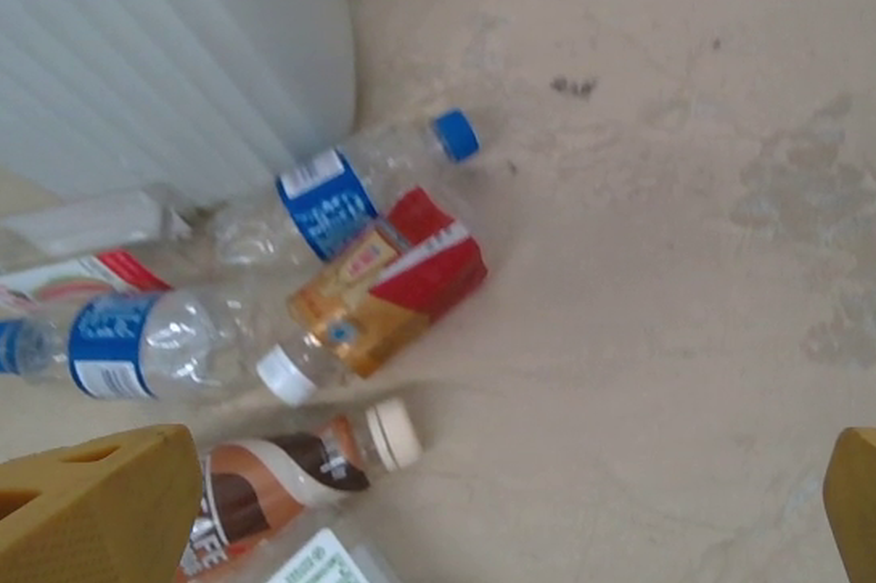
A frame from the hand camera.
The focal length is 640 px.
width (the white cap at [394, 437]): 1.9 centimeters
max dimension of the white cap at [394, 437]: 3.2 centimeters
